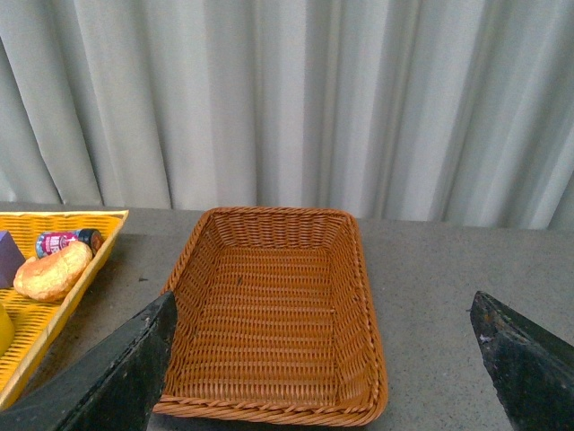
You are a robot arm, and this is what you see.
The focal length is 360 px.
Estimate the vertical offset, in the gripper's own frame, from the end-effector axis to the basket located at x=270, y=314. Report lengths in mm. In gripper coordinates, the vertical delta from the gripper's pointing axis to the basket located at x=270, y=314 is 265 millimetres down.
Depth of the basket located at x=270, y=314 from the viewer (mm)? Along the camera's viewing axis, the basket located at x=270, y=314 is 458 millimetres out.
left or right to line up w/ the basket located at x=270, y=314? To reach the basket located at x=270, y=314, the hand has to go left.
